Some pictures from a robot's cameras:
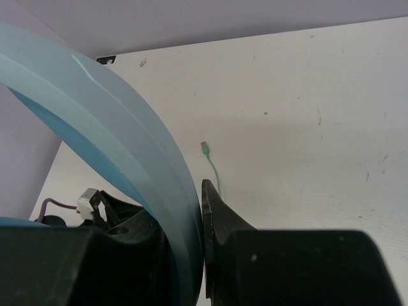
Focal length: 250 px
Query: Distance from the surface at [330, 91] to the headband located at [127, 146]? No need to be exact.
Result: 52 centimeters
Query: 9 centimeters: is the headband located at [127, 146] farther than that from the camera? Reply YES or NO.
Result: NO
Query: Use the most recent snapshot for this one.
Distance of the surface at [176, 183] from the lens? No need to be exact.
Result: 8 centimeters
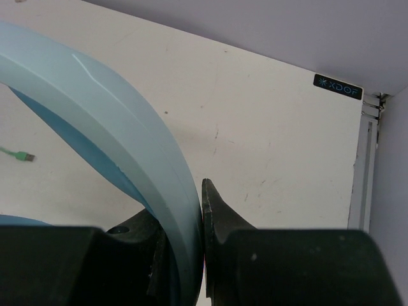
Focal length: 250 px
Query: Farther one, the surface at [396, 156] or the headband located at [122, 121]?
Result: The surface at [396, 156]
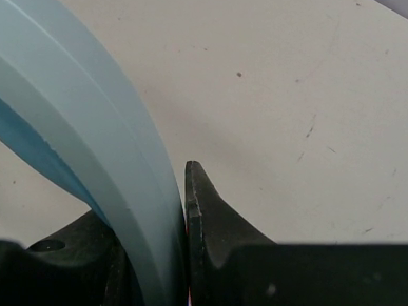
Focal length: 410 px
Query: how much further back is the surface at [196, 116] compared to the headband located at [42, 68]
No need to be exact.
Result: 43 centimeters
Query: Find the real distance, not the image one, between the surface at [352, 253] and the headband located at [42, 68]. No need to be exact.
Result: 6 centimeters
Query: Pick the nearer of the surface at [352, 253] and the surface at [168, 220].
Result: The surface at [352, 253]
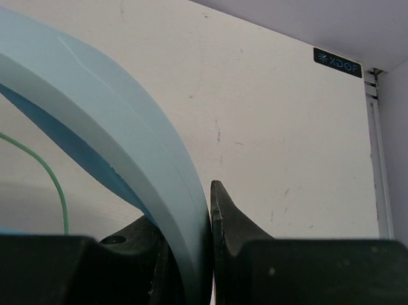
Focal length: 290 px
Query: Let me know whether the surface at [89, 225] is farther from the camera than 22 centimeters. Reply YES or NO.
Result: YES
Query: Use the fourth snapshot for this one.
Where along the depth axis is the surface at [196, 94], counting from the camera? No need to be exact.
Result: 43 centimeters
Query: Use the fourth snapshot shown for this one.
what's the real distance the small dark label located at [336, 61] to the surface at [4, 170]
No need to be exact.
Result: 55 centimeters
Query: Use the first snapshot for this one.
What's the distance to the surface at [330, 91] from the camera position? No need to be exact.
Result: 50 centimeters
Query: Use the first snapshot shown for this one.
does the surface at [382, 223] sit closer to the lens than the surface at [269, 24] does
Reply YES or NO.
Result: YES
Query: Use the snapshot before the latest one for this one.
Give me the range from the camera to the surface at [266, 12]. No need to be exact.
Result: 55 centimeters
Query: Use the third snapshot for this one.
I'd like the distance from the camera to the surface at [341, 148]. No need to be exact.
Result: 49 centimeters
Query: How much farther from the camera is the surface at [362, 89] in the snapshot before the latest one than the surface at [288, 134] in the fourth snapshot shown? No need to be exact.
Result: 7 centimeters
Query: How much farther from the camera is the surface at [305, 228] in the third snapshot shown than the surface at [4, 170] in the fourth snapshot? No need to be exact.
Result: 14 centimeters
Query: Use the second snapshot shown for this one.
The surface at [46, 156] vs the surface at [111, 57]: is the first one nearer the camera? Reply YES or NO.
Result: YES
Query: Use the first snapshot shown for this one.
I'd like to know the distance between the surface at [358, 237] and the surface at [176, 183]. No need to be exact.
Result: 6 centimeters
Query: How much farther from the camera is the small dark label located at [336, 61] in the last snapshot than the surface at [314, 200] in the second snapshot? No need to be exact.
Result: 8 centimeters
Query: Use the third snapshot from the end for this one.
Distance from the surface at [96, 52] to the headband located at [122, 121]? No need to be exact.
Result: 57 centimeters
